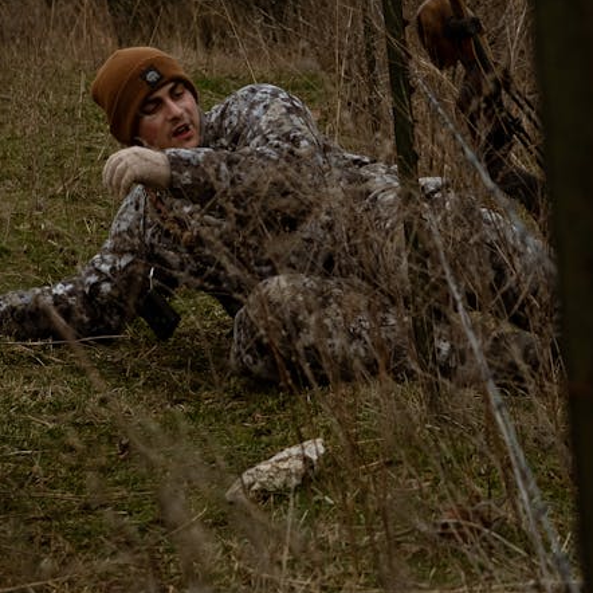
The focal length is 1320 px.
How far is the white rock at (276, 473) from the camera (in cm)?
269.5
